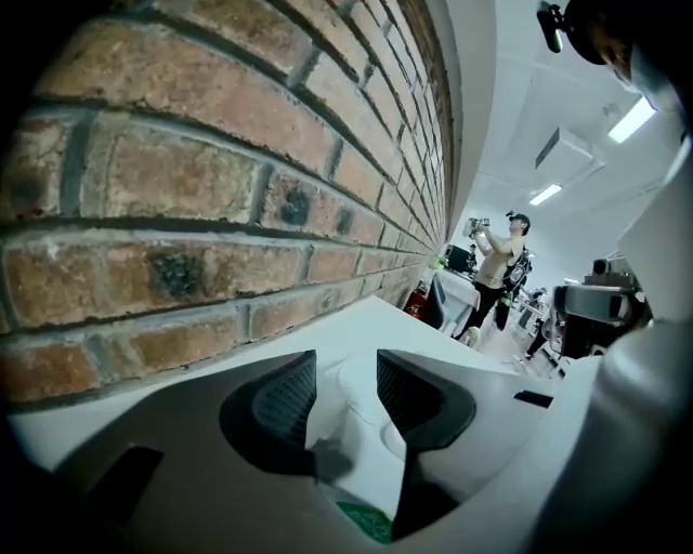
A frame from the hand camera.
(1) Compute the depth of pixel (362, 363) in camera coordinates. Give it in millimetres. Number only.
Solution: 203
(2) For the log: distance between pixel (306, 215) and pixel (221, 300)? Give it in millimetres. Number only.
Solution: 107
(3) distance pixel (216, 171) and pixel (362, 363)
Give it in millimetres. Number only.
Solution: 245
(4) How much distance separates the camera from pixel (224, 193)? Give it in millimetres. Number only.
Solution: 86
